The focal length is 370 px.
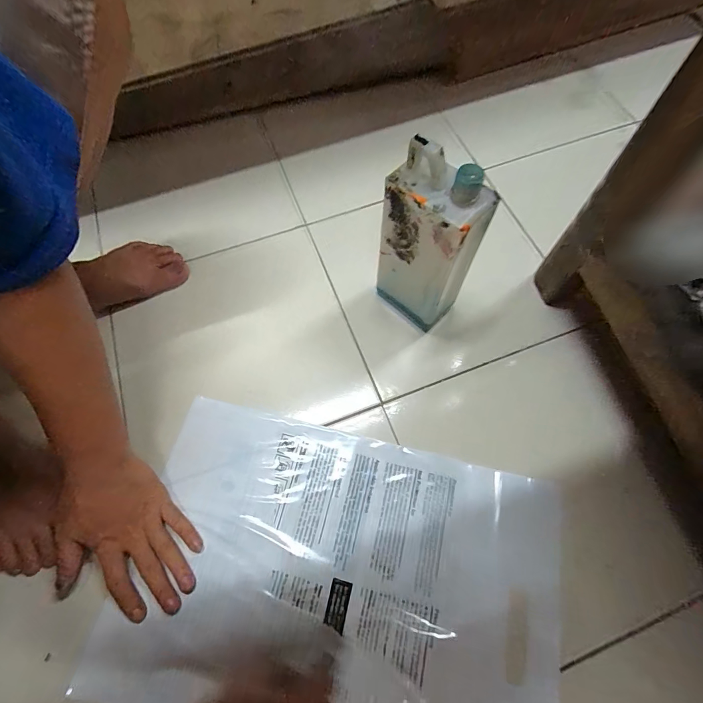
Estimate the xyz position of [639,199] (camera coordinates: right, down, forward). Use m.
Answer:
(0.283, -0.149, 0.367)

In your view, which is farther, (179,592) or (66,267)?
(179,592)

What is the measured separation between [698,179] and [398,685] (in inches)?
21.11

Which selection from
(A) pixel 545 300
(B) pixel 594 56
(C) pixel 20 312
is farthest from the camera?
(B) pixel 594 56

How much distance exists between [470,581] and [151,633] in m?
0.325

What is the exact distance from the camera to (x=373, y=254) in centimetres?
54.6

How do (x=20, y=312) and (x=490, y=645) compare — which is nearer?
(x=20, y=312)

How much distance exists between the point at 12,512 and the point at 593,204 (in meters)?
0.689

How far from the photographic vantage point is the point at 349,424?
1.481 feet

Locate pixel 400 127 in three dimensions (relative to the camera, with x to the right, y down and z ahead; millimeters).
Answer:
(84, -384, 641)

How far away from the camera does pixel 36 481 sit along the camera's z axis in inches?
15.40

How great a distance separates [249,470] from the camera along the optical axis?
435 millimetres

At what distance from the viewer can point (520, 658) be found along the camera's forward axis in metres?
0.366

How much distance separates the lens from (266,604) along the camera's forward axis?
376mm

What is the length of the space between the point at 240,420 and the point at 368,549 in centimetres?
20.7

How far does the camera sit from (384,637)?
364 millimetres

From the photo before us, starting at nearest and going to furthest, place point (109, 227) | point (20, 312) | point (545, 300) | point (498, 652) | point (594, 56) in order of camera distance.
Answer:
point (20, 312)
point (498, 652)
point (545, 300)
point (109, 227)
point (594, 56)

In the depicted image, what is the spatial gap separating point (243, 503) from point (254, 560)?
0.192 ft

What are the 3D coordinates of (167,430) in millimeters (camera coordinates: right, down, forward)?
(-221, 96, 451)

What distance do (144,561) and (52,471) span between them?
5.48 inches

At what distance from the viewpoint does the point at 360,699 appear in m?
0.346

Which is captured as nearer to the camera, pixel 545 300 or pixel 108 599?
pixel 108 599

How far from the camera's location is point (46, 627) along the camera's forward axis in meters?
0.388
